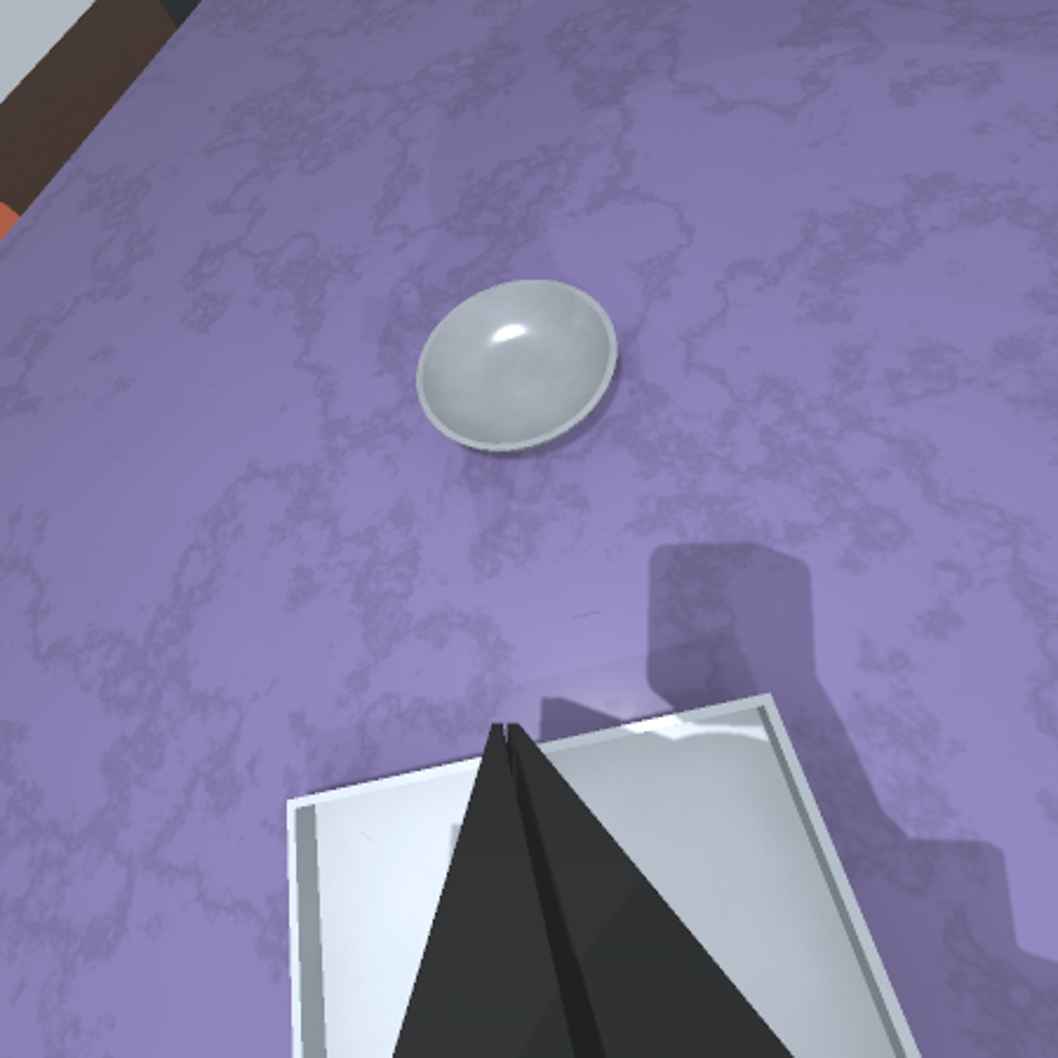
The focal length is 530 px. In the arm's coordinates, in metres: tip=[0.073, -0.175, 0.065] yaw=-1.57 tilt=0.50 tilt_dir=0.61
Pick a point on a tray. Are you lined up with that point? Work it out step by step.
Tray: pixel (673, 817)
Going straight down, the gripper lands at: (539, 747)
Gap right in the image ≈ 0.041 m
Gap up in the image ≈ -0.022 m
Image right, in the arm's axes = (cos(yaw), sin(yaw)) = (cos(-1.57), sin(-1.57)) = (0.001, -1.000)
Image up, in the arm's axes = (-sin(yaw), cos(yaw)) = (1.000, 0.001)
Move = gap right · image right + gap up · image up = 0.041 · (0.001, -1.000) + (-0.022) · (1.000, 0.001) = (-0.022, -0.041) m
Target = tip + move = (0.073, -0.175) + (-0.022, -0.041) = (0.051, -0.216) m
Length of the move = √((-0.022)² + (-0.041)²) = 0.047 m
Lined up (within 0.02 m)? 0.047 ≥ 0.02, so no
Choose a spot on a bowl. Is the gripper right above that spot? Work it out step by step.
Bowl: pixel (516, 365)
Going straight down, the gripper lands at: (539, 747)
Gap right in the image ≈ -0.003 m
Gap up in the image ≈ 0.169 m
Image right, in the arm's axes = (cos(yaw), sin(yaw)) = (cos(-1.57), sin(-1.57)) = (0.001, -1.000)
Image up, in the arm's axes = (-sin(yaw), cos(yaw)) = (1.000, 0.001)
Move = gap right · image right + gap up · image up = -0.003 · (0.001, -1.000) + 0.169 · (1.000, 0.001) = (0.169, 0.003) m
Target = tip + move = (0.073, -0.175) + (0.169, 0.003) = (0.242, -0.172) m
Length of the move = √(0.169² + 0.003²) = 0.169 m
Lined up (within 0.02 m)? 0.169 ≥ 0.02, so no
